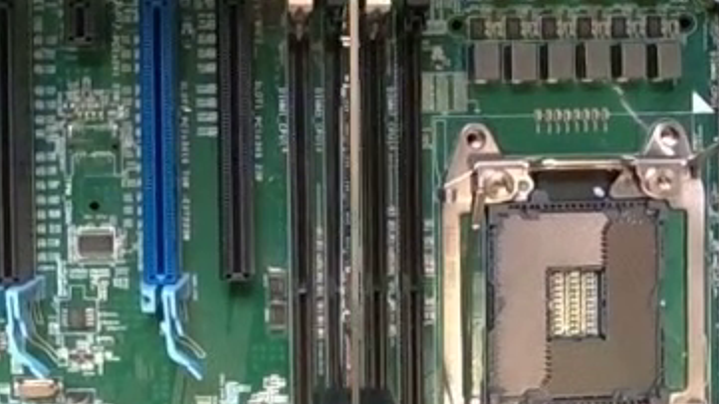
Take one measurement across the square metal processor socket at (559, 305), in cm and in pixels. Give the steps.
True size ≈ 4.7 cm
Endpoints: (493, 306), (656, 304)
Size in the image = √((656 - 493)² + (306 - 304)²) = 163 px
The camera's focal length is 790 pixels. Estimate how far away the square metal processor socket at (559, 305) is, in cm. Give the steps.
Depth = focal length × true size / size in the image = 790 × 4.7 / 163 = 22.8 cm
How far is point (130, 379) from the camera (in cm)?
21.9
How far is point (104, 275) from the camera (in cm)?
21.9
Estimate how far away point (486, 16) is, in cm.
22.2
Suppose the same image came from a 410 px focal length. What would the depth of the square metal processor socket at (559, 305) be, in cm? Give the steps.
Depth = focal length × true size / size in the image = 410 × 4.7 / 163 = 11.8 cm
